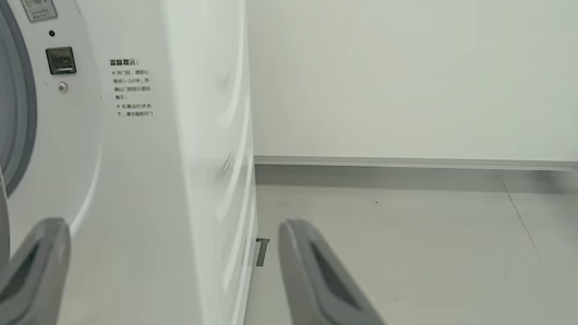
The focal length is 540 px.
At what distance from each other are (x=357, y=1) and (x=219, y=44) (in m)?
0.44

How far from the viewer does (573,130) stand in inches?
40.06

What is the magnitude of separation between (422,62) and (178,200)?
2.161ft

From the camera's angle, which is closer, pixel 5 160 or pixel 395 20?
pixel 5 160

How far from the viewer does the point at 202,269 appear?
1.545 feet

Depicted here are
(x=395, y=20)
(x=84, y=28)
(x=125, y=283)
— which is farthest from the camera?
(x=395, y=20)

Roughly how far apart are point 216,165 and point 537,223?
0.65 meters

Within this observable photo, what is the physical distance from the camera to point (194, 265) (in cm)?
45.7

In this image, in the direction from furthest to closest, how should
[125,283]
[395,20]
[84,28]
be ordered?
1. [395,20]
2. [125,283]
3. [84,28]

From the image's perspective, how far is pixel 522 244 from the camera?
0.93 meters

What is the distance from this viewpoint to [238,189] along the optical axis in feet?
2.33

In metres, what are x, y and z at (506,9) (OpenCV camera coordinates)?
(0.321, -0.230, 0.947)

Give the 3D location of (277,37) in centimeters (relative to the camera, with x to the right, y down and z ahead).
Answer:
(-2.6, -21.6, 97.7)

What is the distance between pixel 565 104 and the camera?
3.285ft

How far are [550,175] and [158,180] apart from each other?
908 millimetres

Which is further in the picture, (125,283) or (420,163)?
(420,163)

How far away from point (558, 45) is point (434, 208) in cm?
31.1

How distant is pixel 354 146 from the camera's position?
3.448ft

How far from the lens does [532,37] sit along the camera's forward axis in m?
0.96

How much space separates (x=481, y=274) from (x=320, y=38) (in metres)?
0.46

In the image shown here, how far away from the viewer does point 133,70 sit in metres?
0.39

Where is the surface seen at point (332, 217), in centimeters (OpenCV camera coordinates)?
(7.4, 10.1, 101.2)
